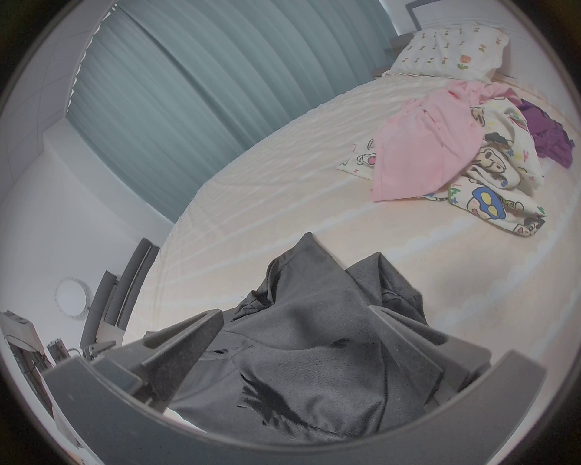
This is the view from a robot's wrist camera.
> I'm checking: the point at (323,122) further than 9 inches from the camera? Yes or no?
yes
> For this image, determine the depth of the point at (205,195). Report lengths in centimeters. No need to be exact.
approximately 90 centimeters
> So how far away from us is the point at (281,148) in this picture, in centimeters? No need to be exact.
approximately 57 centimeters
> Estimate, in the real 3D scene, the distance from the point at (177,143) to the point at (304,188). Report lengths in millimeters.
approximately 1721 millimeters
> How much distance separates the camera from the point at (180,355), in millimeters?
approximately 48 millimeters
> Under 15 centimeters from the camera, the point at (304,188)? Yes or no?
no
